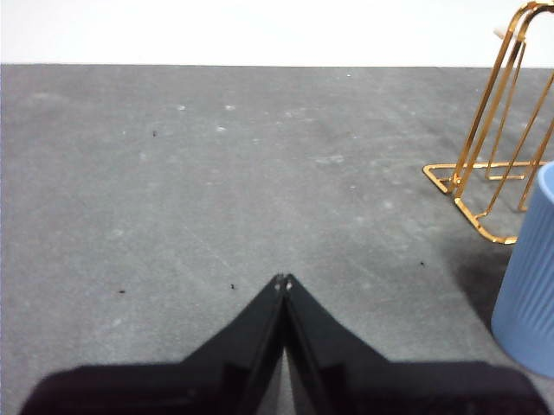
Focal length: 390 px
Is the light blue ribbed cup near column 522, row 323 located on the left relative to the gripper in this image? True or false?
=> false
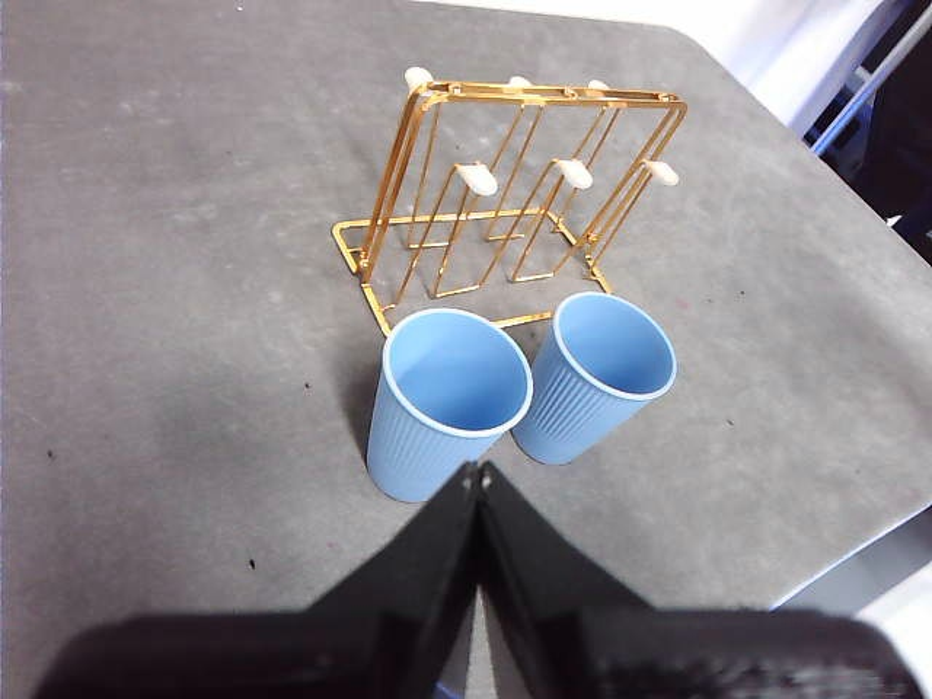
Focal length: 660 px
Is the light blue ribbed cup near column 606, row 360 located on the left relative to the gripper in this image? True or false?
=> false
